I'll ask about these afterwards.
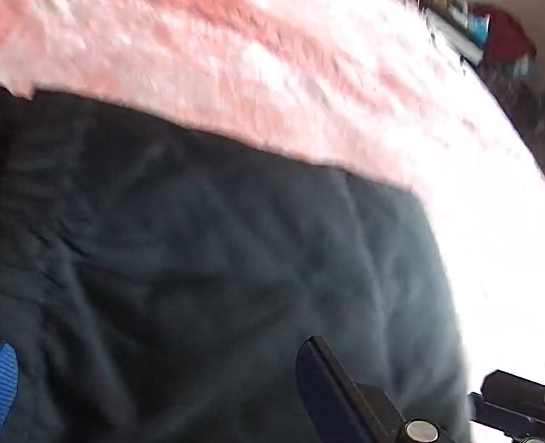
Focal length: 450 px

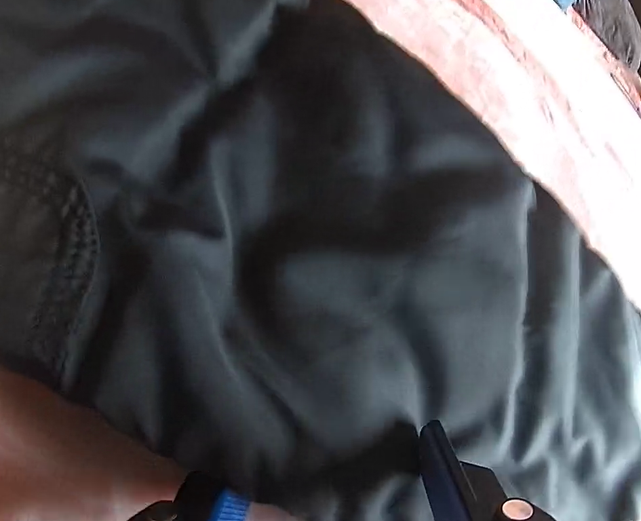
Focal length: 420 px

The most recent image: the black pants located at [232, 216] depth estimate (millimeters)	115
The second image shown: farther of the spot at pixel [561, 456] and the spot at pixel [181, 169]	spot at pixel [561, 456]
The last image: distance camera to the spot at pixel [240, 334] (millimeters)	103
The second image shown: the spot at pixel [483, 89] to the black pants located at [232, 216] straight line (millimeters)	254
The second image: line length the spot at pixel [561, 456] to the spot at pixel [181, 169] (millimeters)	190
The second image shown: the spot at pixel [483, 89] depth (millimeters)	284
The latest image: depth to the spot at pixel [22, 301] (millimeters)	74
